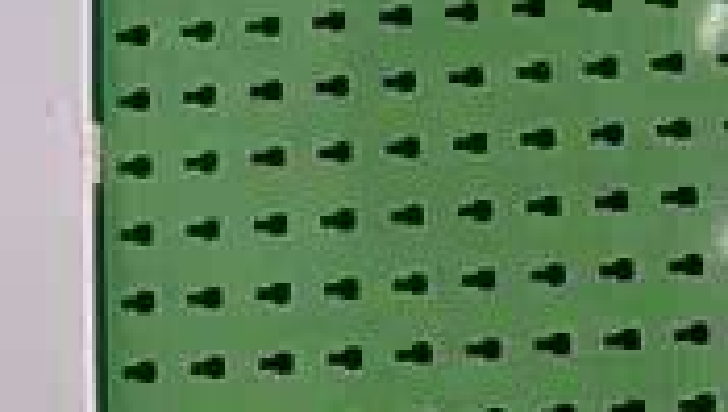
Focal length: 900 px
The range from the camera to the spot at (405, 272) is 65.4cm.
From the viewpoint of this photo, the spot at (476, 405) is 63.6cm away.
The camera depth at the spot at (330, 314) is 66.2cm.
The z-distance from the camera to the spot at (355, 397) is 65.3cm.
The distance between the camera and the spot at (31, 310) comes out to 60.2cm.
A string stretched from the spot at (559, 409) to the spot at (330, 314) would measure 17.8cm.
